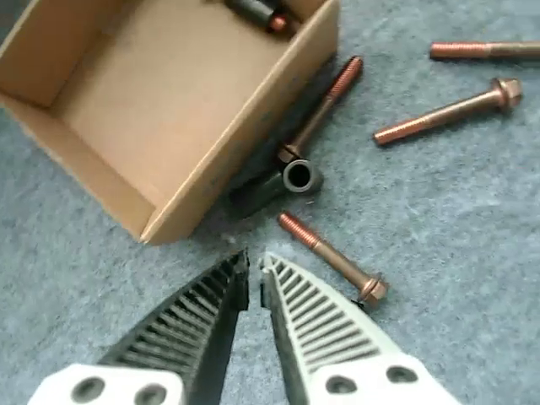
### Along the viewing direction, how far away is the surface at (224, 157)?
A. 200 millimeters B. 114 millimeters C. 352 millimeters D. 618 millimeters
A

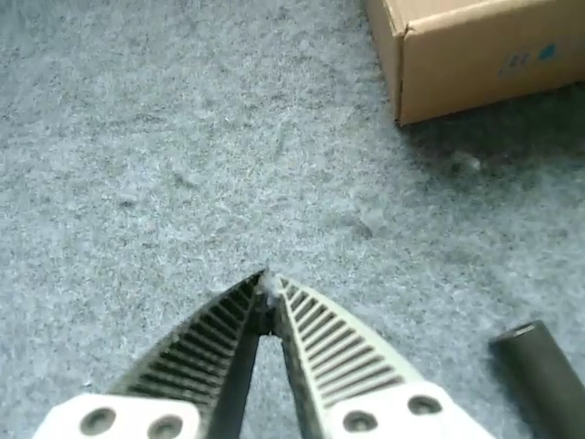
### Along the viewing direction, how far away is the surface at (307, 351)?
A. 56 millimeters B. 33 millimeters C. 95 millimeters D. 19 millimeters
C

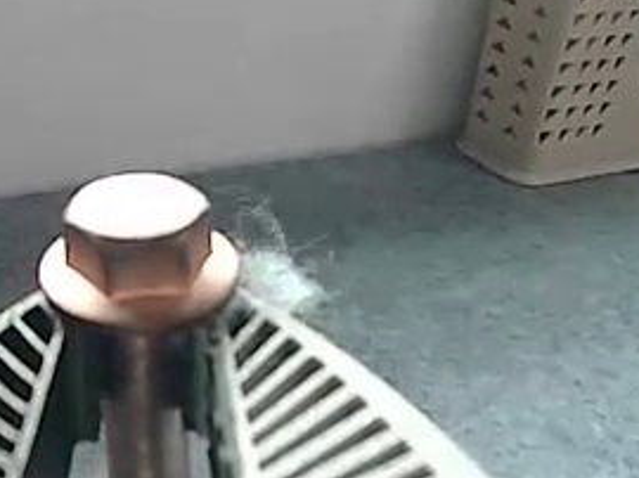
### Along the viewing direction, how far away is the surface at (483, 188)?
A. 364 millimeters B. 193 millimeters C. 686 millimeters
C

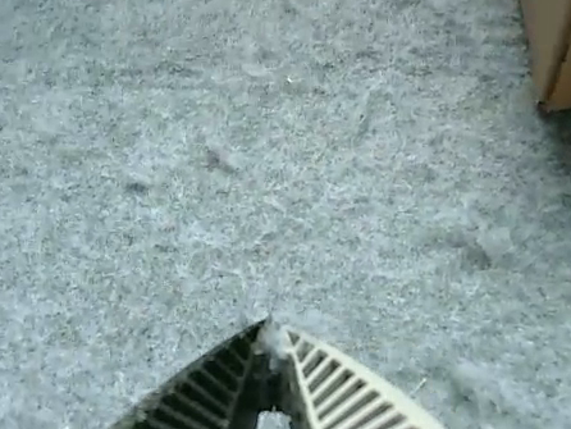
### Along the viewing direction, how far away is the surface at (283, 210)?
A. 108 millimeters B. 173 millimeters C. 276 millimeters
B

